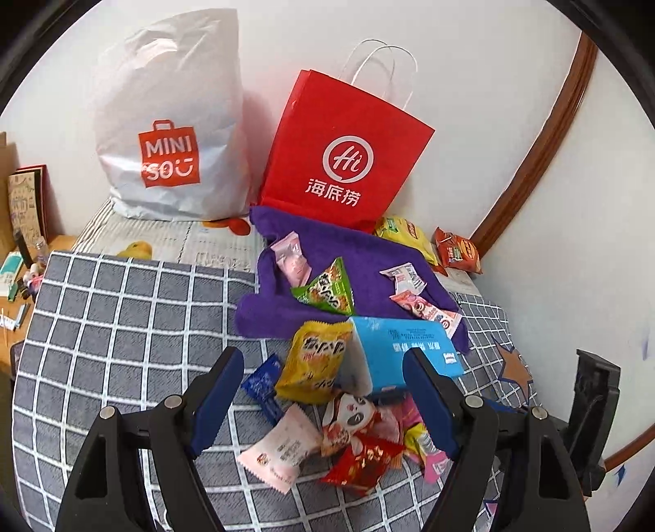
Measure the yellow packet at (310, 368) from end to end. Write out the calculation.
Actual size ≈ 8.2 cm
Endpoints: (299, 402), (325, 323)
Apparent size = √((325 - 299)² + (402 - 323)²) = 83 px
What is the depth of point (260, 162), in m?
0.44
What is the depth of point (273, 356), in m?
0.25
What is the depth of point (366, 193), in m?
0.42
